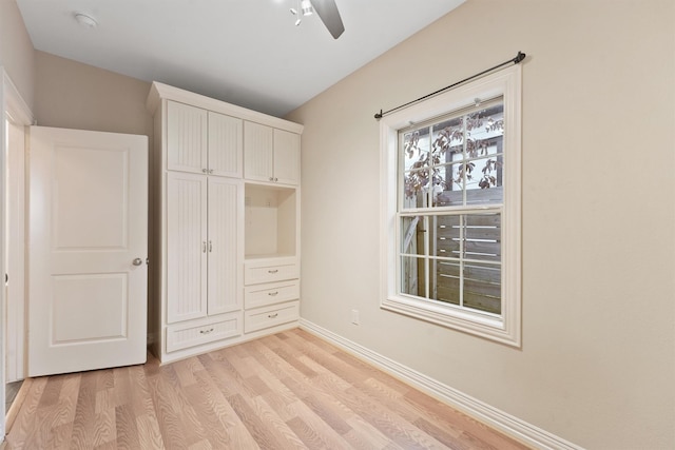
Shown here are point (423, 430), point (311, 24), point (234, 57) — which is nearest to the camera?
point (423, 430)

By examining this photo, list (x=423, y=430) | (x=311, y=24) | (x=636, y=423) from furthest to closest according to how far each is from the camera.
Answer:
(x=311, y=24), (x=423, y=430), (x=636, y=423)

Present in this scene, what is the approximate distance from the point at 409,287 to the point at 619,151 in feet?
5.24

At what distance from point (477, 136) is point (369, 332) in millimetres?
1837

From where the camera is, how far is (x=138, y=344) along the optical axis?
2.55m

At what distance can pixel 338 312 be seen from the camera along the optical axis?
9.73 feet

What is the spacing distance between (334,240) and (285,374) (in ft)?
4.28

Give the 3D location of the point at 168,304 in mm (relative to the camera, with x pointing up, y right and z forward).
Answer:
(-705, -1510, 2578)

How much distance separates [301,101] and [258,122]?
608mm

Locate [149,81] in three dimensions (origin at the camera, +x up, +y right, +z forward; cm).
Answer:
(148, -194, 298)

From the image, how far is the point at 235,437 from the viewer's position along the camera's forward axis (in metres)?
1.68

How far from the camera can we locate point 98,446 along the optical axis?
5.25ft

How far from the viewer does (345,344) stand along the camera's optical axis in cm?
284

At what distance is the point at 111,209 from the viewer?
249cm

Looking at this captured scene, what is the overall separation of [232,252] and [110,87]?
77.5 inches

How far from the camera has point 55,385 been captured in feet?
7.22

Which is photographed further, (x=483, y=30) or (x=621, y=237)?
(x=483, y=30)

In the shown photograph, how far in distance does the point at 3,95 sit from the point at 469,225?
9.90 ft

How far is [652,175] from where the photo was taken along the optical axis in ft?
4.25

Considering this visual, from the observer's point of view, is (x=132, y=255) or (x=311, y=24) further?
(x=132, y=255)

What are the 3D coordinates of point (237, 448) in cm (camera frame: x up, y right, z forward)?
(-124, -55, 160)

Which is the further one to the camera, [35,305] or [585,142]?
[35,305]

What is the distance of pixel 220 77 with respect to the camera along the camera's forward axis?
285 centimetres
